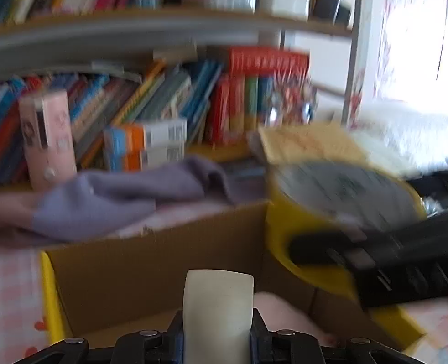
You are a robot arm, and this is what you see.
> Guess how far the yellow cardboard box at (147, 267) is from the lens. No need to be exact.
Somewhere near 32 centimeters.
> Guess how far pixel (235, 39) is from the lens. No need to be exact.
Somewhere near 84 centimeters.
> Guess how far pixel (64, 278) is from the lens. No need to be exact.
Somewhere near 28 centimeters.
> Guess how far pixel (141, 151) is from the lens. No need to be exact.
Somewhere near 60 centimeters.
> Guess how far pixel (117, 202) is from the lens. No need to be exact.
Somewhere near 50 centimeters.
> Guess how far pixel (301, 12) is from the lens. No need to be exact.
Somewhere near 61 centimeters.
